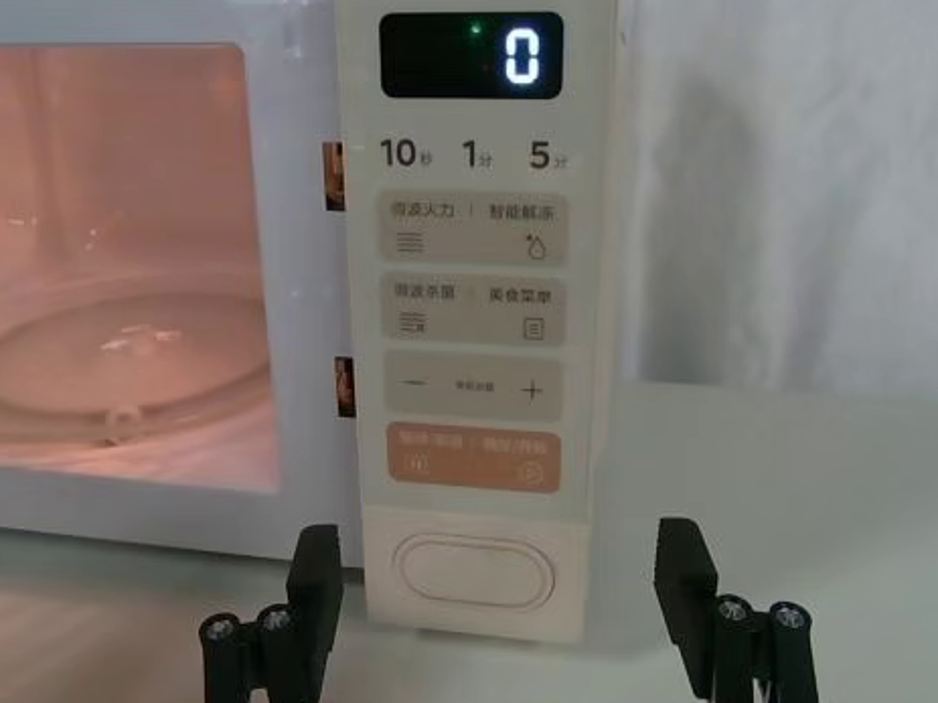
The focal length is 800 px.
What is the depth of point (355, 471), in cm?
27.8
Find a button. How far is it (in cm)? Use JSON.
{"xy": [473, 568], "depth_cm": 28.3}
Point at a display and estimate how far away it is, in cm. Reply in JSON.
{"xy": [473, 57], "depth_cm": 22.7}
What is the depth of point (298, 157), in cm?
24.6
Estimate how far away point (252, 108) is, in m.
0.243
